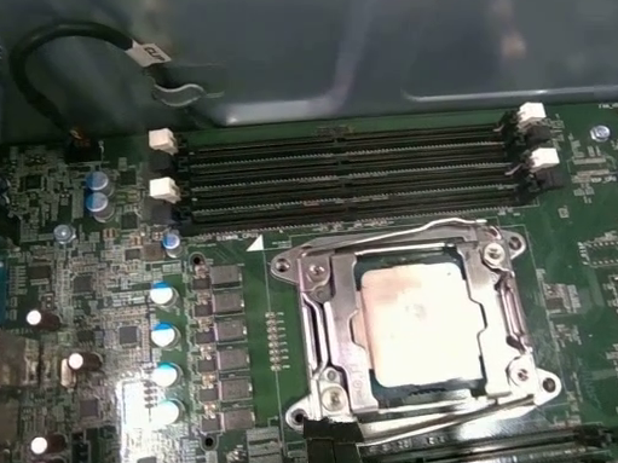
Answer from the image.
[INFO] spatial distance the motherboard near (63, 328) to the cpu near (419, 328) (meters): 0.13
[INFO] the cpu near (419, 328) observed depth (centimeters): 18
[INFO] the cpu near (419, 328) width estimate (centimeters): 5
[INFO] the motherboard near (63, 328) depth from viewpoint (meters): 0.18
